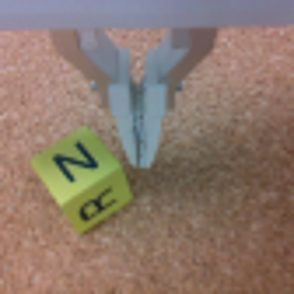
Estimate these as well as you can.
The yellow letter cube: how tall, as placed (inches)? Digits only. 1.4
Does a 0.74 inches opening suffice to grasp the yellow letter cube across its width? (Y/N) N.
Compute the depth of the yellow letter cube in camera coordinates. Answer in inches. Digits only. 6.9
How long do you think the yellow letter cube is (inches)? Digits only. 1.8
